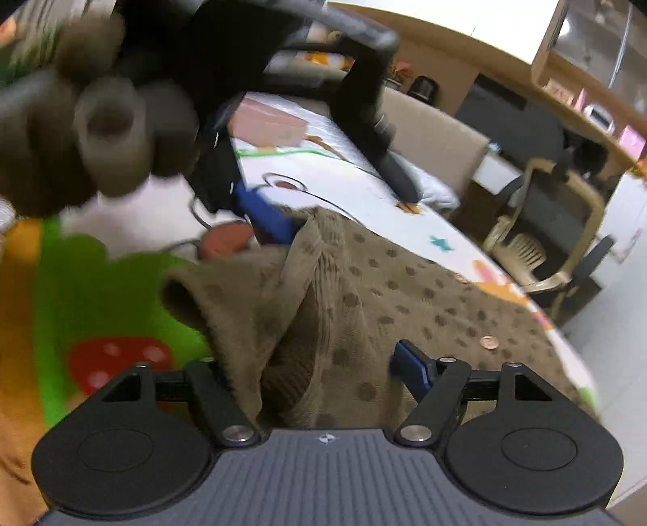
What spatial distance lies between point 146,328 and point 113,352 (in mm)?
24

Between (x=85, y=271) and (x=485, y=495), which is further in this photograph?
(x=85, y=271)

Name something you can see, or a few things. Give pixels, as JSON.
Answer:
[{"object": "olive dotted sweater", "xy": [404, 291]}]

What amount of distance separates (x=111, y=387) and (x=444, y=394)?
0.092 meters

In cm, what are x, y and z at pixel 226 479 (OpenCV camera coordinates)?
(-1.8, 3.6, 4.3)

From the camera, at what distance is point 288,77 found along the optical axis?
0.102m

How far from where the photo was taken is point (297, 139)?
632 millimetres

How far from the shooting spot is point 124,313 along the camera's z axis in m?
0.140

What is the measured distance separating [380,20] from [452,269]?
2072 millimetres

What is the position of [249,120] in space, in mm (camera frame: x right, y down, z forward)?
(-146, -291, 498)

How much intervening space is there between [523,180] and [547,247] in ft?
1.076

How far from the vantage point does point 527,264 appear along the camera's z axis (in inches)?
41.56

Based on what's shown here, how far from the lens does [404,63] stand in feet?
4.727

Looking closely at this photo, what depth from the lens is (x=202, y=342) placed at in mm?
152

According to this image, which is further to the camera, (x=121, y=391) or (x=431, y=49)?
(x=431, y=49)

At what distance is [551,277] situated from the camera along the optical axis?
0.937 m

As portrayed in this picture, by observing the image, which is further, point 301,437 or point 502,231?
point 502,231

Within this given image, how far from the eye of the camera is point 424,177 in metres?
1.151
